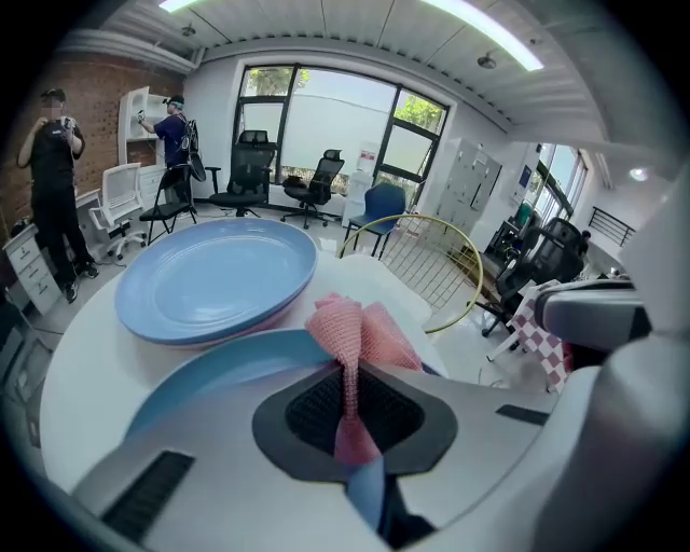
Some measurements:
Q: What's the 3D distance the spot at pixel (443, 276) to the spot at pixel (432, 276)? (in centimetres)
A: 19.2
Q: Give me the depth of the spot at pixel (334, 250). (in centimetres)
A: 173.7
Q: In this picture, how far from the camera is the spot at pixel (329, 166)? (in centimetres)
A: 202.7
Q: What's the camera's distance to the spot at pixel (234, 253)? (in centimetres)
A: 22.4
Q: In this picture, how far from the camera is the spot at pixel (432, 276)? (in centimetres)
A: 186.9
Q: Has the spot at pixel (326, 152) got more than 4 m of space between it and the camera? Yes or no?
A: No
